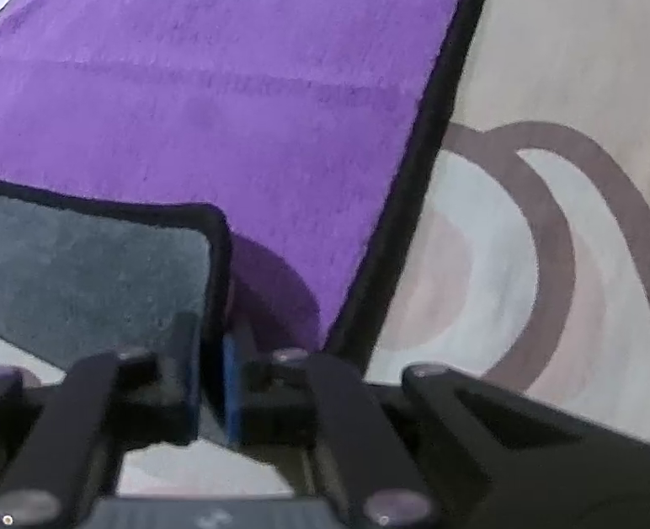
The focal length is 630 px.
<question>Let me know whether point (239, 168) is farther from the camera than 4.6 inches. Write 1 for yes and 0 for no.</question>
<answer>1</answer>
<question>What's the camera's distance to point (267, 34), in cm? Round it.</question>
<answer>Around 25 centimetres</answer>
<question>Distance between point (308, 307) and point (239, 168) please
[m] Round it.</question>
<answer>Around 0.06 metres</answer>
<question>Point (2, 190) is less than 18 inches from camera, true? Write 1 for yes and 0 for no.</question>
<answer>1</answer>
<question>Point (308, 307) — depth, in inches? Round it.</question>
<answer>Around 7 inches</answer>
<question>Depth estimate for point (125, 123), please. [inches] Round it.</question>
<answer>Around 10 inches</answer>
